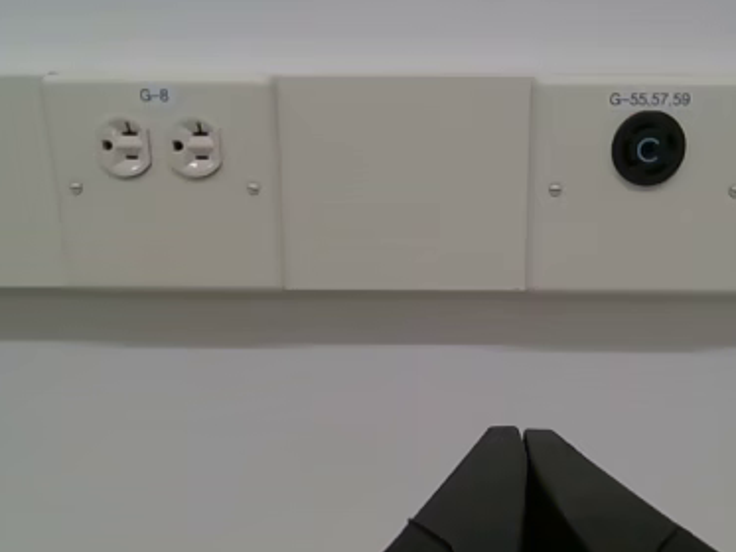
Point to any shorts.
Not visible.
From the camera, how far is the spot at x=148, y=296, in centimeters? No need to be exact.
Around 53 centimetres.
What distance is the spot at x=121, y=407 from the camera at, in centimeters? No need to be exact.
Around 55 centimetres.
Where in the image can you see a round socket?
x=646, y=152
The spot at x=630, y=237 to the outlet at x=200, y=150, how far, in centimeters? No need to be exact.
Around 25 centimetres.
